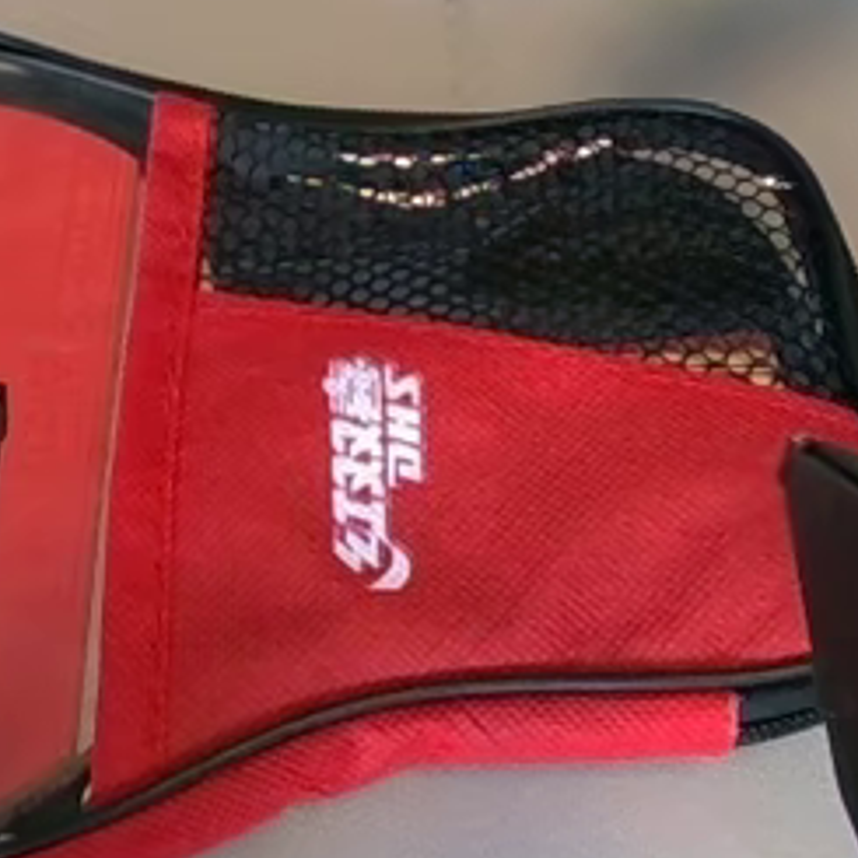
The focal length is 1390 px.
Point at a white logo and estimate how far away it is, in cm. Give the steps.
Location: (369, 474)
Edges: (332, 476), (423, 471)
Size in the image = sqrt((423 - 332)**2 + (476 - 471)**2) = 91 px
Physical size ~ 1.4 cm
Distance = focal length * physical size / size in the image = 1390 * 1.4 / 91 = 21.4 cm
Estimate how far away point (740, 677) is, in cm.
19.6
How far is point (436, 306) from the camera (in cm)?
23.1
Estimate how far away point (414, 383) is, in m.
0.22
